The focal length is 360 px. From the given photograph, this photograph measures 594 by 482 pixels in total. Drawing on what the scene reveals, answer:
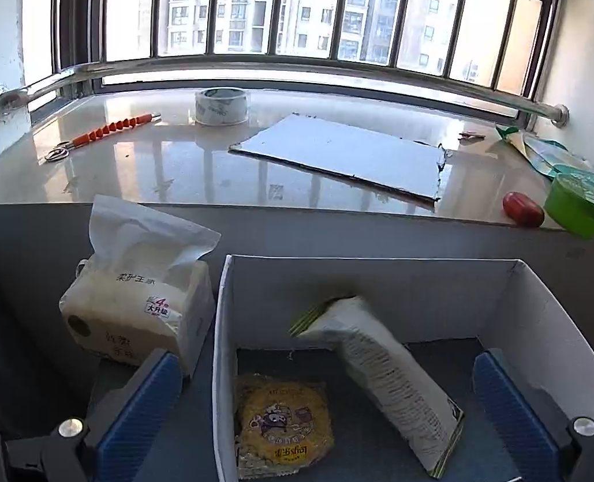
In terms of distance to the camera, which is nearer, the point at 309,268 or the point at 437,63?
the point at 309,268

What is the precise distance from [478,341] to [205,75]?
0.78 meters

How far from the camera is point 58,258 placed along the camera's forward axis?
365 millimetres

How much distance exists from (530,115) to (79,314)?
1097 mm

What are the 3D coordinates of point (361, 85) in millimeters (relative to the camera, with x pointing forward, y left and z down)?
(791, -148, -377)

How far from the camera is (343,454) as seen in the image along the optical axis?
0.26m

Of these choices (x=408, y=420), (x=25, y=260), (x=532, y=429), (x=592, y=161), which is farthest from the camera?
(x=592, y=161)

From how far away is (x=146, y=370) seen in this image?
0.300ft

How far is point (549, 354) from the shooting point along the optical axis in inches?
10.10

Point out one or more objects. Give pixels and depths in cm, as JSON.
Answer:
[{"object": "white box", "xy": [539, 311], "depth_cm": 27.8}, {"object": "pale snack bag", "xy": [389, 377], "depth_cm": 26.6}]

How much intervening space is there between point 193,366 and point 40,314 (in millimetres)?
306

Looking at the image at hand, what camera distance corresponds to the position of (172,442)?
0.842 feet

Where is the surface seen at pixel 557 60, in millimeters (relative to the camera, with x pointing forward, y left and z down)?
(673, -687, -500)

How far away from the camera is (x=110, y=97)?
2.356ft

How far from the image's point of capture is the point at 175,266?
312 mm

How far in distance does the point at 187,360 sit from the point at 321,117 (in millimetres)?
489

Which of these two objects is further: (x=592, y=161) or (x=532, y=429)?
(x=592, y=161)

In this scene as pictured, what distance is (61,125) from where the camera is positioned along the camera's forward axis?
558 mm
